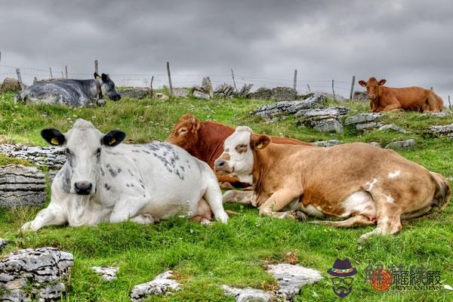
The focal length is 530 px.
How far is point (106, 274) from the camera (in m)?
6.36
